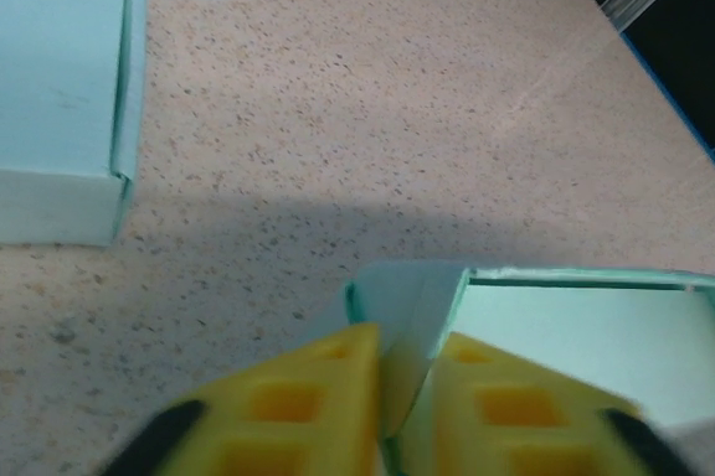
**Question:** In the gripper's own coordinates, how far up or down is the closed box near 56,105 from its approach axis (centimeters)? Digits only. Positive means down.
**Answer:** -2.4

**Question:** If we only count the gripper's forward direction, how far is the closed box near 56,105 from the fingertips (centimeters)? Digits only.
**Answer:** 7.9

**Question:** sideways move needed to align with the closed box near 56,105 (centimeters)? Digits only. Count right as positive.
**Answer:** -11.3

